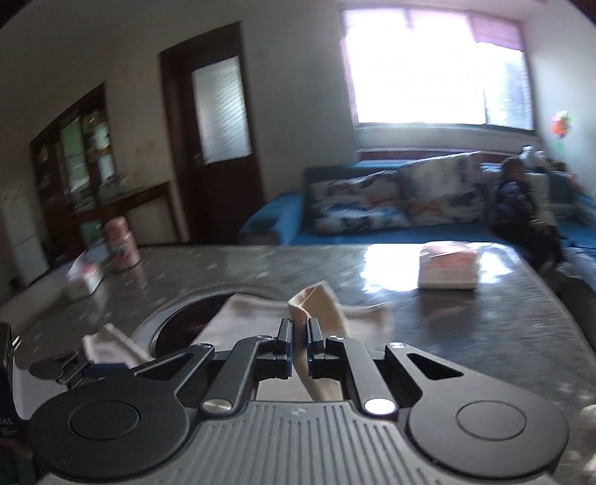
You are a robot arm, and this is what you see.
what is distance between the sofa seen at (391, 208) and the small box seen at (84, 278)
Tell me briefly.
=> Estimated: 6 feet.
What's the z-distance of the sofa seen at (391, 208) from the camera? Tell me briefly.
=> Around 6 feet.
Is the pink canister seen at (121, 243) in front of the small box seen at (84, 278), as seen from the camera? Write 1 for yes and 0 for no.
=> 0
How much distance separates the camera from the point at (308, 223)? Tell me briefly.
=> It's roughly 6 feet from the lens.
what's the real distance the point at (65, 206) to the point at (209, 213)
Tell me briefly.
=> Around 9 feet.
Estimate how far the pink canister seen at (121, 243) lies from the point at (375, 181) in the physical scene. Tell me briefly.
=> 5 feet
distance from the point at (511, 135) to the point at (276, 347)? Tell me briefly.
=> approx 10 feet
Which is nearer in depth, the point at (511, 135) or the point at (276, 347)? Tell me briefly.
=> It looks like the point at (276, 347) is nearer.
